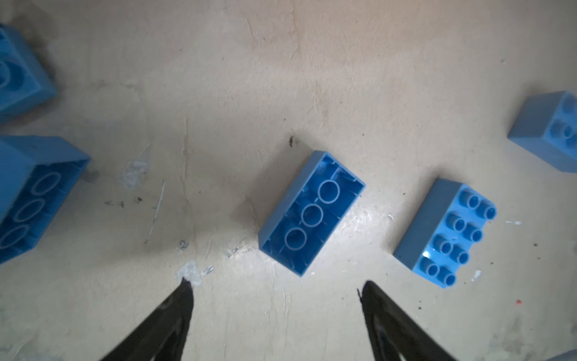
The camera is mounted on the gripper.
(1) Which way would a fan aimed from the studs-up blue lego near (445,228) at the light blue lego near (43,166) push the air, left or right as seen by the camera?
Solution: left
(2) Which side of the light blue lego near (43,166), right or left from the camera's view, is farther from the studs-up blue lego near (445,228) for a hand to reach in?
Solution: left
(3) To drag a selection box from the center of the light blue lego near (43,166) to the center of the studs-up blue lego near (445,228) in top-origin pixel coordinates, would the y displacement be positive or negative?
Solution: positive
